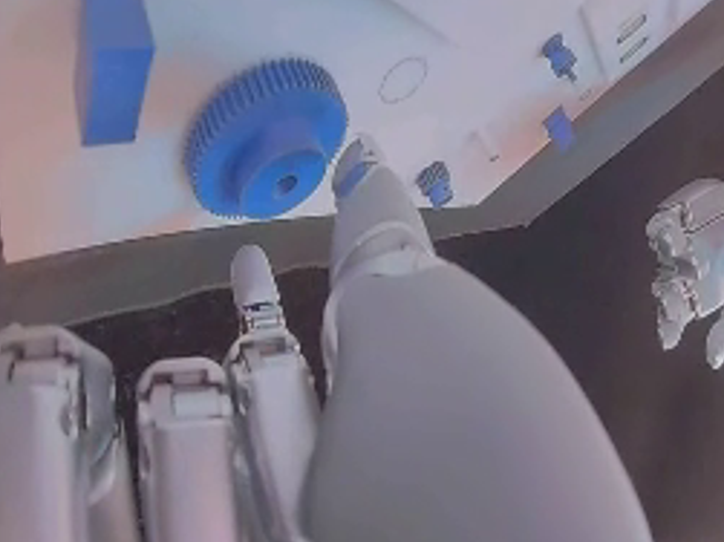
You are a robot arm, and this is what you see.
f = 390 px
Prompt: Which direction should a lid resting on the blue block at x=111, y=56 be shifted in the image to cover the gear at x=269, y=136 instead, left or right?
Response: Right

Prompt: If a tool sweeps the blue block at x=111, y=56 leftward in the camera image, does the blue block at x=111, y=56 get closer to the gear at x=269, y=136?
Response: No

